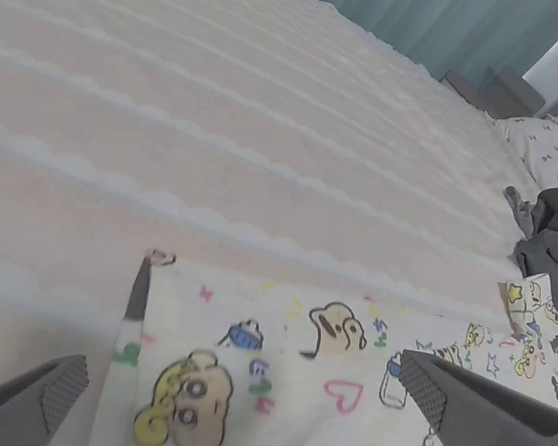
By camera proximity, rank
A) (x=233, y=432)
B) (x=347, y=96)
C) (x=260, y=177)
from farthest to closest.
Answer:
(x=347, y=96)
(x=260, y=177)
(x=233, y=432)

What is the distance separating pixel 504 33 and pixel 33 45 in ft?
6.334

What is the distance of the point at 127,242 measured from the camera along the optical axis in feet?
0.533

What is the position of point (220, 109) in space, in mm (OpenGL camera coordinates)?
(-50, 98, -274)

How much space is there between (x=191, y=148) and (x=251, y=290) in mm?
111

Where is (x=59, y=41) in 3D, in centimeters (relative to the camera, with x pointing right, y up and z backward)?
(-17.9, 14.9, -21.5)

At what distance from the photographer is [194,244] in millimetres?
185

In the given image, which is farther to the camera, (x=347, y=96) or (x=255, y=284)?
(x=347, y=96)

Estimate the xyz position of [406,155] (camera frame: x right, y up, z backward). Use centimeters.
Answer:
(17.8, 9.1, -44.5)

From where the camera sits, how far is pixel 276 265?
21.0cm

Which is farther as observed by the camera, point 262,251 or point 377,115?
point 377,115

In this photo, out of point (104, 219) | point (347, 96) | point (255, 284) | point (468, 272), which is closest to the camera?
point (104, 219)

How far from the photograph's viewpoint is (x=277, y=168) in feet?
0.879

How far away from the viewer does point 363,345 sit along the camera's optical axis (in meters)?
0.208

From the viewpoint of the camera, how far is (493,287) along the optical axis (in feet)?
1.199

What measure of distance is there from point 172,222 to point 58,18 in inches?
9.26

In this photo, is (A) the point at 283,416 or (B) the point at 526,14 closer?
(A) the point at 283,416

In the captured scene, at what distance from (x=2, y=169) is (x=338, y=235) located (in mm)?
230

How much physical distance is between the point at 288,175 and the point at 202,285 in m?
0.131

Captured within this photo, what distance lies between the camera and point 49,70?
194 mm

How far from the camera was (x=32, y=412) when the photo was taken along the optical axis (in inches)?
2.41

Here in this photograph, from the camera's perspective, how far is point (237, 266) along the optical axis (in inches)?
7.61

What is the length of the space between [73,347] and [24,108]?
153 millimetres
